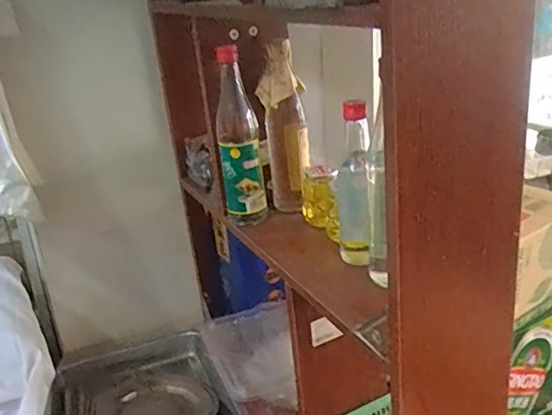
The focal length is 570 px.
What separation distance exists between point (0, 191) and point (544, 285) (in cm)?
99.4

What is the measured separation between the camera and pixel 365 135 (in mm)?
691

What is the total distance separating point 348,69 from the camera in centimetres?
118.0

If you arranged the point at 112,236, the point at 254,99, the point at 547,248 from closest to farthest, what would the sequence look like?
the point at 254,99 < the point at 547,248 < the point at 112,236

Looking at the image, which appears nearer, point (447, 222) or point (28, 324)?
point (447, 222)

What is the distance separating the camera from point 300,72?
112.4cm

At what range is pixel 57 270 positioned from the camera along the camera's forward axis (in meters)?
1.265

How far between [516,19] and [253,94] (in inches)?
17.66

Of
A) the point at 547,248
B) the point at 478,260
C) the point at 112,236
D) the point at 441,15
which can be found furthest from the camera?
the point at 112,236

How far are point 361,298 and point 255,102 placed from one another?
33.2cm

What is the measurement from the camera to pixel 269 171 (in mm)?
941

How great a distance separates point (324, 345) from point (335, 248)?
0.146 m

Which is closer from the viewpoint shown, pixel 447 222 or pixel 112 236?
pixel 447 222

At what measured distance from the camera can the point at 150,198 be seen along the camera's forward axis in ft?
3.705

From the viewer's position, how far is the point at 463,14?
44.3 cm

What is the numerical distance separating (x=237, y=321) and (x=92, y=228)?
0.362 meters

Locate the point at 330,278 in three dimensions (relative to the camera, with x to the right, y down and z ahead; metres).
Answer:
(0.071, 0.092, 0.743)

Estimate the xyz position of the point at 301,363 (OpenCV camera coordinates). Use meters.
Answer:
(0.037, 0.227, 0.829)

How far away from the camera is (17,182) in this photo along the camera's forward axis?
2.962 ft

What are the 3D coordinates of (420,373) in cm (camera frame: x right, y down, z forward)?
(14.5, 16.7, 57.1)

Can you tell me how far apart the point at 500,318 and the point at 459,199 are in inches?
6.03

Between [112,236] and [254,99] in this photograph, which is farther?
[112,236]

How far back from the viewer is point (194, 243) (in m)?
1.208
